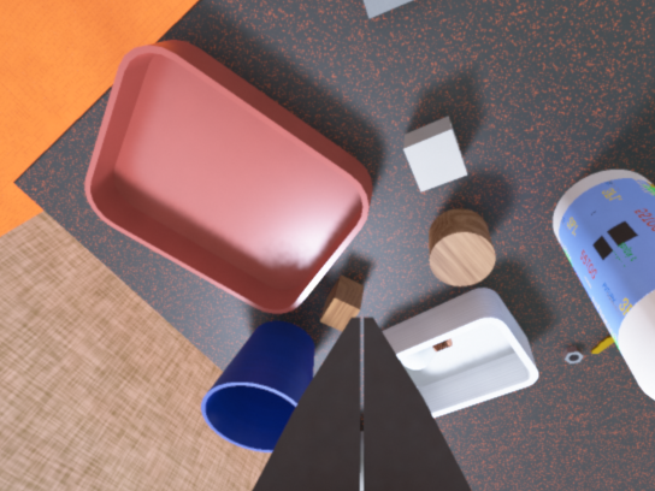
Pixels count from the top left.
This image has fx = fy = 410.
range to the tray seen at (x=223, y=177) ... 12.1 inches
the cup seen at (x=267, y=367) distance to camera ... 12.5 inches
3D distance between the block seen at (x=342, y=303) and the cylinder seen at (x=460, y=248) ... 3.9 inches
nearer the camera, the cube seen at (x=434, y=154) or the bulb seen at (x=425, y=355) ... the cube
